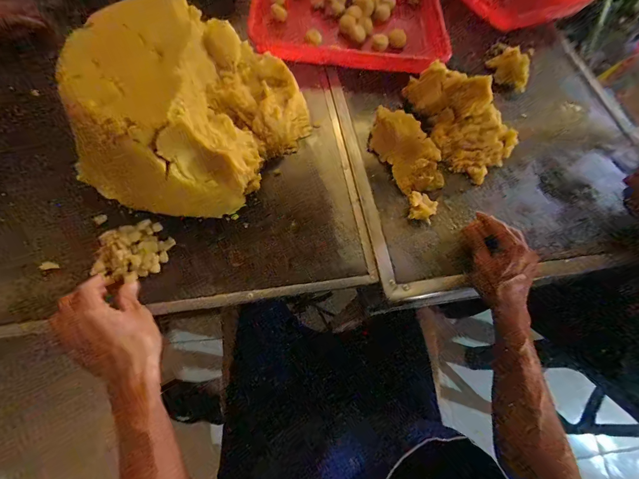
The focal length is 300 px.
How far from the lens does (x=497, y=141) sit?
54.2 cm

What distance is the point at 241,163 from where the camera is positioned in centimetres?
44.3

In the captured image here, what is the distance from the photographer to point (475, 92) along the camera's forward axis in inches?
20.30

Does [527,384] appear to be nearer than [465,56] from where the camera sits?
Yes

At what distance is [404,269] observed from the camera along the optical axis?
0.466 metres

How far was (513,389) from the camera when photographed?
1.348 ft

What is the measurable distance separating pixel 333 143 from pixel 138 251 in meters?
0.363

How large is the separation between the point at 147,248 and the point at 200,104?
218mm

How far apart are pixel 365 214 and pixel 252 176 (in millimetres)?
189

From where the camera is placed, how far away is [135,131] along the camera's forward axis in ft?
1.196

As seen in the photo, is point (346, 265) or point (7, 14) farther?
point (7, 14)

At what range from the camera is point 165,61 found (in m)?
0.400

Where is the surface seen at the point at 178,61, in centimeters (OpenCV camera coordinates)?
(-18.6, -23.5, 40.1)

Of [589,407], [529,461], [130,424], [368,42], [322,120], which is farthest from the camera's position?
[589,407]

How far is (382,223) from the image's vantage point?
492mm

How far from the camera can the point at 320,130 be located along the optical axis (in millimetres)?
563

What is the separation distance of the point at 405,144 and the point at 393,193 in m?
0.088

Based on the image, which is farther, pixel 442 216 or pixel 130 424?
pixel 442 216

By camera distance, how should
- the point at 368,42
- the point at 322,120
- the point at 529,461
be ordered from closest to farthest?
the point at 529,461
the point at 322,120
the point at 368,42

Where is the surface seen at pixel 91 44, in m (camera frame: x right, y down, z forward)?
(-0.305, -0.260, 0.406)

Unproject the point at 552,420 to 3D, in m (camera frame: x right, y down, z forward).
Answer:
(0.293, 0.228, 0.383)

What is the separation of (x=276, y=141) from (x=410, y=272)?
30.9cm

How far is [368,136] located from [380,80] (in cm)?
13.9
